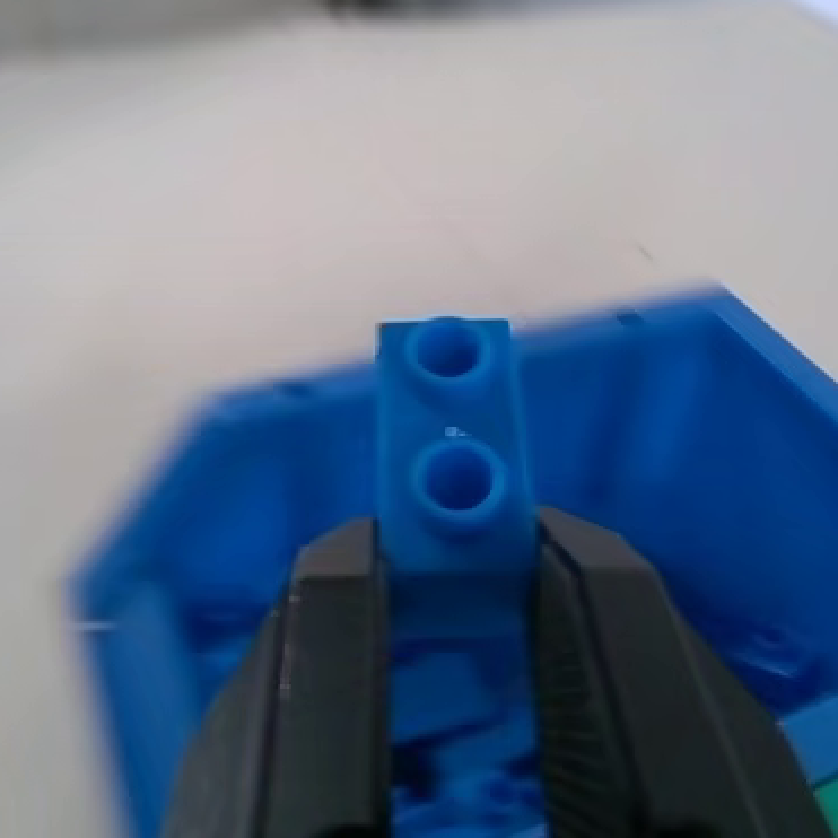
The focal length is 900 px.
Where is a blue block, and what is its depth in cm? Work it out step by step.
Pixel: (455, 495)
Opposite edges: (443, 319), (464, 639)
Span in the image = √((464 - 443)² + (639 - 319)²) = 321 px
Actual span ≈ 3.6 cm
Distance from the camera = focal length × actual span / span in the image = 900 × 3.6 / 321 = 10.1 cm
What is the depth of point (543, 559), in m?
0.09
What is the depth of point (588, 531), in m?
0.09
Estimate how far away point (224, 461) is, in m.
0.18
